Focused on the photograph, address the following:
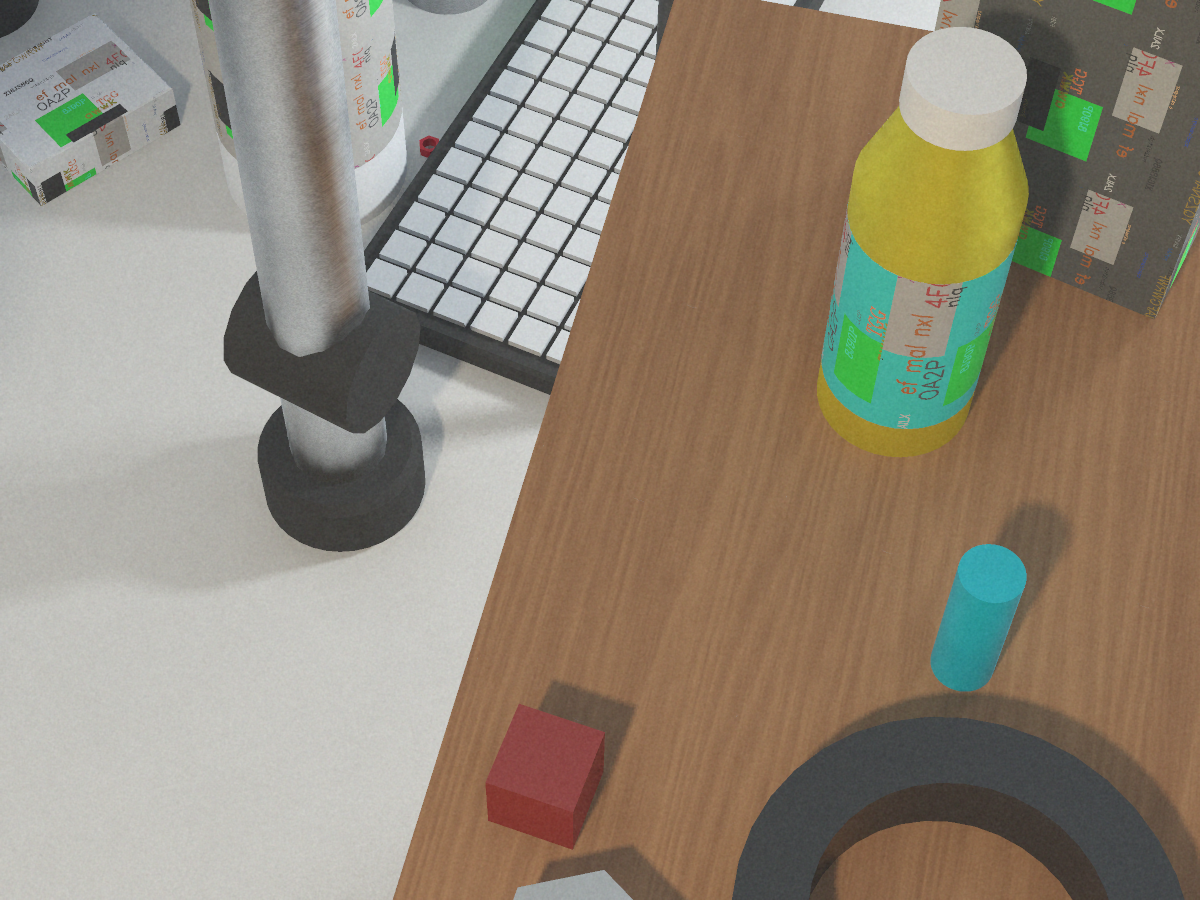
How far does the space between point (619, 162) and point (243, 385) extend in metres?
0.209

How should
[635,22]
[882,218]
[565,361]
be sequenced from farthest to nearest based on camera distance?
1. [635,22]
2. [565,361]
3. [882,218]

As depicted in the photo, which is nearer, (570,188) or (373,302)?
(373,302)

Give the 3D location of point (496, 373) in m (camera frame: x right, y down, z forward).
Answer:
(-0.047, -0.035, 0.943)

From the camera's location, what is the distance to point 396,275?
955 mm

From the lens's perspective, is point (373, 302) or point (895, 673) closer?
point (895, 673)

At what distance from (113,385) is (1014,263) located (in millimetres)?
449

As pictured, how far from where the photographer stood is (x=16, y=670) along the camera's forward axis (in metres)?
0.859

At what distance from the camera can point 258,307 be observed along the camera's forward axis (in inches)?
31.61

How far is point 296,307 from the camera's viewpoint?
2.534 ft

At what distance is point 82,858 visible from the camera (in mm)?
813

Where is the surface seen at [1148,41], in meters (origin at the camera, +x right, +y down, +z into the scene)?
(0.150, -0.111, 0.568)

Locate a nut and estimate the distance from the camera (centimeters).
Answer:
[427,142], 102.0 centimeters

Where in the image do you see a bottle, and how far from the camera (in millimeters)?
(926,248), 540 millimeters

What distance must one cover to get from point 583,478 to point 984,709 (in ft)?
0.439

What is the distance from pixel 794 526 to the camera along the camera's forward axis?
1.988ft

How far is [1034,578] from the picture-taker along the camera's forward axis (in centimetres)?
59.7

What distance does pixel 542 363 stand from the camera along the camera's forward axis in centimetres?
93.3

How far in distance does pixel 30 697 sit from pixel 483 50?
40.7cm
